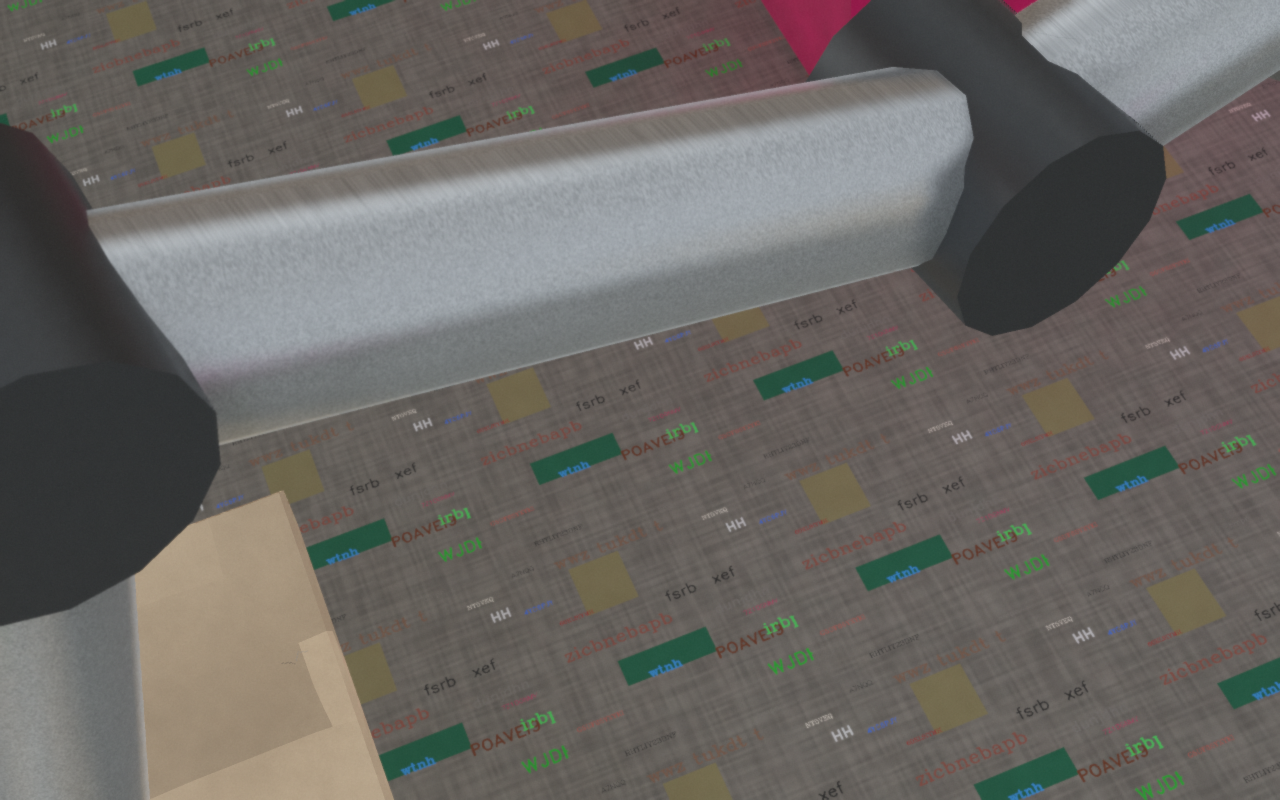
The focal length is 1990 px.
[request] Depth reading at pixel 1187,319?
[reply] About 168.6cm.
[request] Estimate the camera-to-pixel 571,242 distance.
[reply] About 34.6cm.
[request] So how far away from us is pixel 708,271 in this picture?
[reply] About 36.6cm.
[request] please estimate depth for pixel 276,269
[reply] About 31.5cm.
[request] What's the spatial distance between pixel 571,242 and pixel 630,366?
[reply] About 136.1cm.
